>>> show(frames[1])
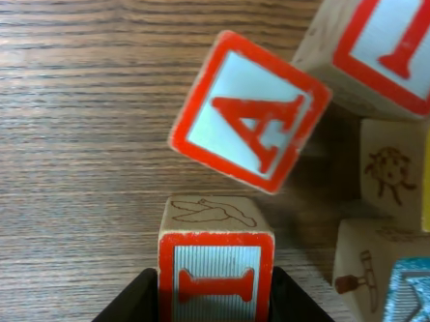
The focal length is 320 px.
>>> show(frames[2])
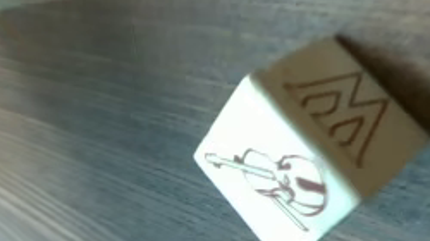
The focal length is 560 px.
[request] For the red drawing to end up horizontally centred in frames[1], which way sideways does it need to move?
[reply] left
